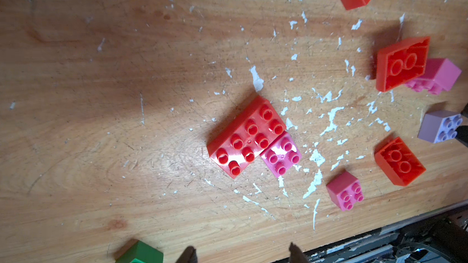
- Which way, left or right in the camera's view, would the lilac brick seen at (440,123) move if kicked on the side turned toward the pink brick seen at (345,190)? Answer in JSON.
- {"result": "right"}
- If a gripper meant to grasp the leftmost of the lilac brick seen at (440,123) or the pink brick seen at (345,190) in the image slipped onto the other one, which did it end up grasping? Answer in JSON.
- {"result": "the lilac brick"}
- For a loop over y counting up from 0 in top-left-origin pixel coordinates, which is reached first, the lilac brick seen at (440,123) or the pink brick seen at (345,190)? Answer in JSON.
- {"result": "the lilac brick"}
